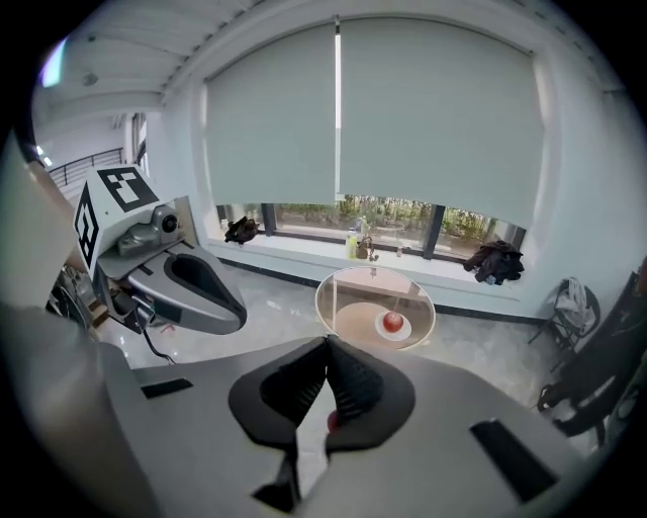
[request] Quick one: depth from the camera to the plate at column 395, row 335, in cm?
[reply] 55 centimeters, roughly.
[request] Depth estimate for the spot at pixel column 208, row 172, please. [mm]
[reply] Its depth is about 1645 millimeters.
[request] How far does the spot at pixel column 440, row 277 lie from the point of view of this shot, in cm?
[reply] I'd say 107 centimeters.
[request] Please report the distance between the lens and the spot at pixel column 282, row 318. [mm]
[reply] Somewhere near 1239 millimeters.
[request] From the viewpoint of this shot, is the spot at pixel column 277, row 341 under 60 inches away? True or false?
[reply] True.
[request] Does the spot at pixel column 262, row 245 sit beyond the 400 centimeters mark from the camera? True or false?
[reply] False.
